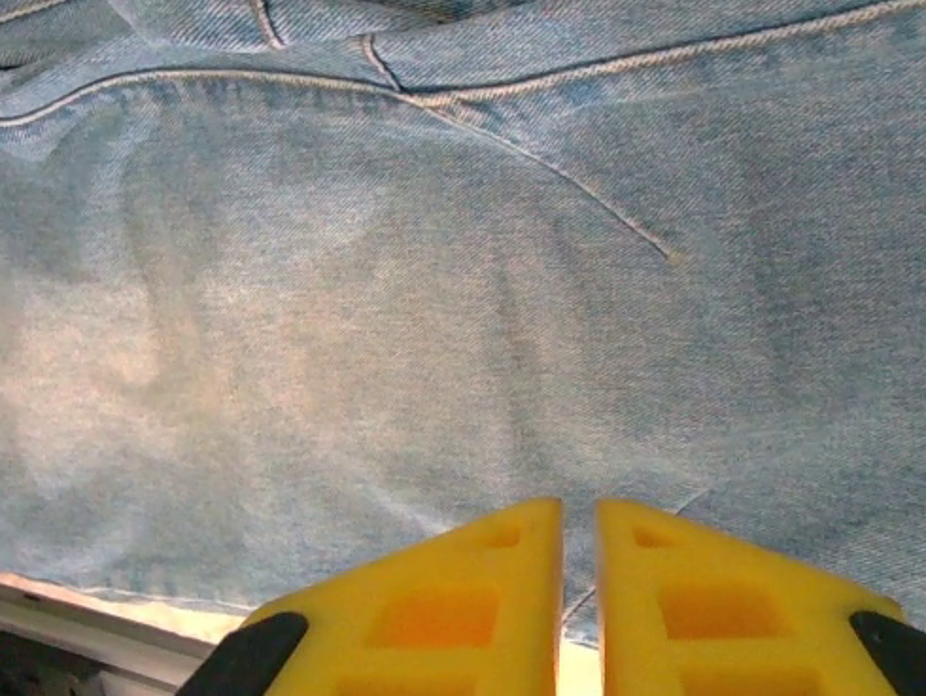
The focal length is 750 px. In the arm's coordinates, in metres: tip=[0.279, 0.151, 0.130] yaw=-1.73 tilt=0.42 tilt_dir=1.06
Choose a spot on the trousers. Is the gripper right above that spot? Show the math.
Trousers: at (728, 171)
Spot straight below the gripper: (748, 261)
Gap right in the image ~ -0.007 m
Gap up in the image ~ 0.024 m
Image right, in the arm's axes = (cos(yaw), sin(yaw)) = (cos(-1.73), sin(-1.73)) = (-0.159, -0.987)
Image up, in the arm's axes = (-sin(yaw), cos(yaw)) = (0.987, -0.159)
Move = gap right * image right + gap up * image up = -0.007 * (-0.159, -0.987) + 0.024 * (0.987, -0.159) = (0.025, 0.003) m
New position = tip + move = (0.279, 0.151) + (0.025, 0.003) = (0.304, 0.154) m
Length of the move = sqrt(0.025**2 + 0.003**2) = 0.025 m
Lined up (within 0.02 m)? 0.025 >= 0.02, so no
